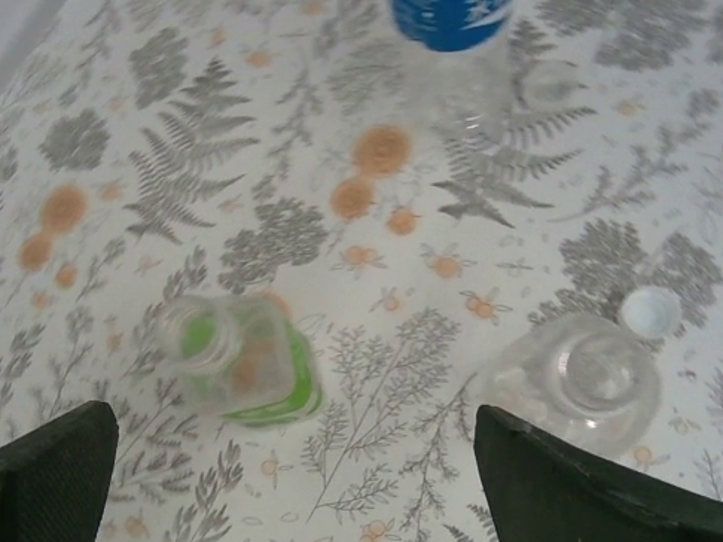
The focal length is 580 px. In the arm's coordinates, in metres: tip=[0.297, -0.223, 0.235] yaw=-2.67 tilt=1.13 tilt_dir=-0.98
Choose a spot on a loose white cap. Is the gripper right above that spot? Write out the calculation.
Loose white cap: at (650, 313)
Spot straight below the gripper: (386, 460)
Gap right in the picture ≈ 0.157 m
Gap up in the picture ≈ 0.083 m
Picture right, in the arm's axes = (cos(yaw), sin(yaw)) = (cos(-2.67), sin(-2.67)) = (-0.891, -0.454)
Picture up, in the arm's axes = (-sin(yaw), cos(yaw)) = (0.454, -0.891)
Move = gap right × picture right + gap up × picture up = 0.157 × (-0.891, -0.454) + 0.083 × (0.454, -0.891) = (-0.102, -0.145) m
New position = tip + move = (0.297, -0.223) + (-0.102, -0.145) = (0.195, -0.368) m
Distance to move = √((-0.102)² + (-0.145)²) = 0.177 m
Lined up (within 0.02 m)? 0.177 ≥ 0.02, so no
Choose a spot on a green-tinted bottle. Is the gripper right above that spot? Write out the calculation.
Green-tinted bottle: at (244, 358)
Spot straight below the gripper: (386, 460)
Gap right in the picture ≈ -0.048 m
Gap up in the picture ≈ 0.039 m
Picture right, in the arm's axes = (cos(yaw), sin(yaw)) = (cos(-2.67), sin(-2.67)) = (-0.891, -0.454)
Picture up, in the arm's axes = (-sin(yaw), cos(yaw)) = (0.454, -0.891)
Move = gap right × picture right + gap up × picture up = -0.048 × (-0.891, -0.454) + 0.039 × (0.454, -0.891) = (0.060, -0.013) m
New position = tip + move = (0.297, -0.223) + (0.060, -0.013) = (0.357, -0.236) m
Distance to move = √(0.060² + (-0.013)²) = 0.061 m
Lined up (within 0.02 m)? 0.061 ≥ 0.02, so no
